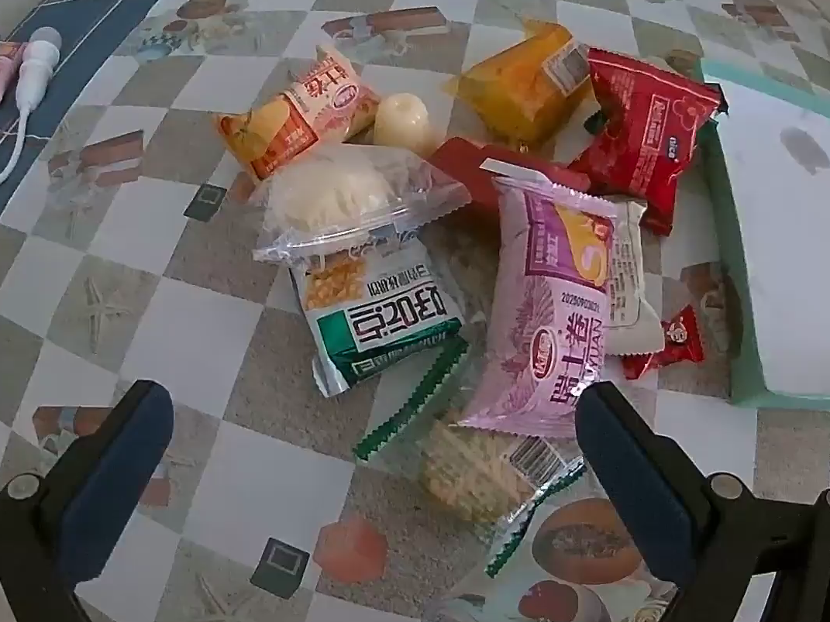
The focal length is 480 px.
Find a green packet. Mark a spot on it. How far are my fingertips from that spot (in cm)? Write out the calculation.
Where the fingertips would meet: at (371, 373), depth: about 13.1 cm
Green packet: at (375, 305), depth: about 20.0 cm
Forward = object depth - fingertip depth = 20.0 - 13.1 = 6.9 cm
Right of the fingertips: about 0.2 cm
Down from the fingertips: about -1.1 cm
Distance = sqrt(forward^2 + right^2 + down^2) = sqrt(6.9^2 + 0.2^2 + (-1.1)^2) = 7.0 cm
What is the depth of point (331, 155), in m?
0.207
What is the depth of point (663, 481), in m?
0.063
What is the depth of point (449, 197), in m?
0.197
